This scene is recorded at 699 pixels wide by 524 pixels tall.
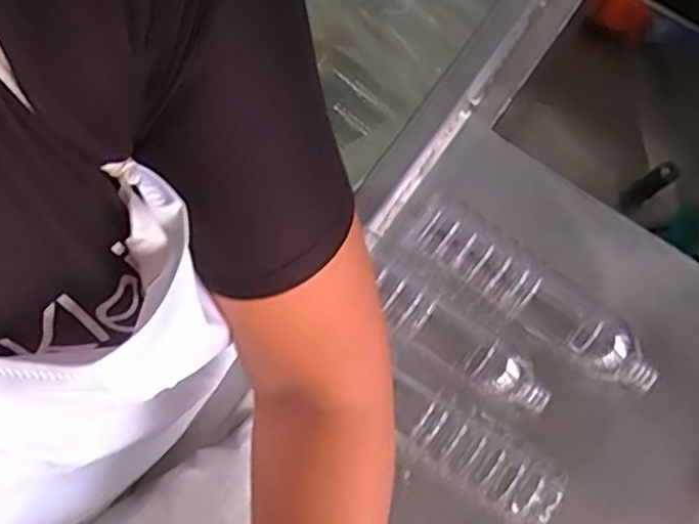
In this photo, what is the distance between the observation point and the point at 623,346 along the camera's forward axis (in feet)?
1.653

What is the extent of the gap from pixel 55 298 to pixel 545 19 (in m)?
0.536

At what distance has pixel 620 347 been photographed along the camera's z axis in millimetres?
505

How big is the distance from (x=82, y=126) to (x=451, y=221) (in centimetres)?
36.6

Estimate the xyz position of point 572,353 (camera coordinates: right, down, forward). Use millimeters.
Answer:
(163, 67, 517)

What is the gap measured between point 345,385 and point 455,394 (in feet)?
0.602

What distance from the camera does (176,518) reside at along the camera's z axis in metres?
0.449

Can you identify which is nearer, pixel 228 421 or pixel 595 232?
pixel 228 421

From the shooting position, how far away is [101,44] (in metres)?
0.195

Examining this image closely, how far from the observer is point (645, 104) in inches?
40.41

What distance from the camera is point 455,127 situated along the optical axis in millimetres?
594

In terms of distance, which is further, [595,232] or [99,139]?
[595,232]

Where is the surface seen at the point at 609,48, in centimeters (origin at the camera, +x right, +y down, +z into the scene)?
(38.1, -31.3, 103.6)

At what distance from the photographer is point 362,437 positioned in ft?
1.095

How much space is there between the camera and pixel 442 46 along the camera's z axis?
1076 mm

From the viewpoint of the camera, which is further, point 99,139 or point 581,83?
point 581,83

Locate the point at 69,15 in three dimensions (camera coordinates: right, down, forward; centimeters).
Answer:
(-7.8, -6.8, 18.9)

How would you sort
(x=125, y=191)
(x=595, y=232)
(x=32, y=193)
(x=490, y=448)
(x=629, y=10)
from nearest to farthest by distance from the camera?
1. (x=32, y=193)
2. (x=125, y=191)
3. (x=490, y=448)
4. (x=595, y=232)
5. (x=629, y=10)

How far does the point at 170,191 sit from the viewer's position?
0.799 feet

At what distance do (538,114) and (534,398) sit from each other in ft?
2.112

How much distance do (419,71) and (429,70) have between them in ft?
0.176

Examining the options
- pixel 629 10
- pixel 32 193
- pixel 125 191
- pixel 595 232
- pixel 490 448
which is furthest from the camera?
pixel 629 10

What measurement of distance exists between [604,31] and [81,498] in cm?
95.9
